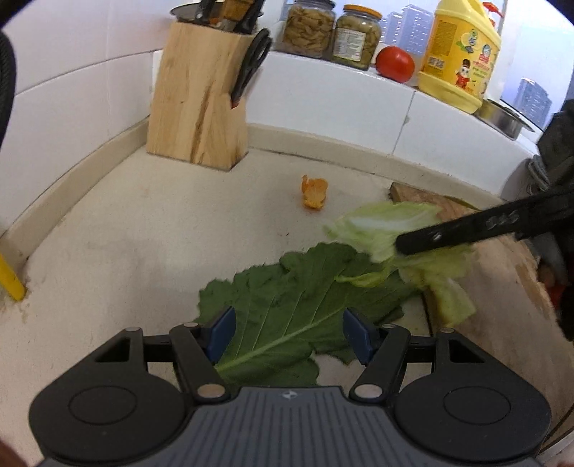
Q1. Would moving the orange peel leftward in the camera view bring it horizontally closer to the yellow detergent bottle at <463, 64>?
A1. no

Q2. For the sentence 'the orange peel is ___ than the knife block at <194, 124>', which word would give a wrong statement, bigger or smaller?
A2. bigger

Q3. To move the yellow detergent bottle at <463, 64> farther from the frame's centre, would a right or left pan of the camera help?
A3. left

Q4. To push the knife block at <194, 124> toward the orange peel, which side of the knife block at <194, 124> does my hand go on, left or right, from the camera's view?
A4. left

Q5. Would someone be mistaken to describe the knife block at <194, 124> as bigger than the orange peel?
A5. no

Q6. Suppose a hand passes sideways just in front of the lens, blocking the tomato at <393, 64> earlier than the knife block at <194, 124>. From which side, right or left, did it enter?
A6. right

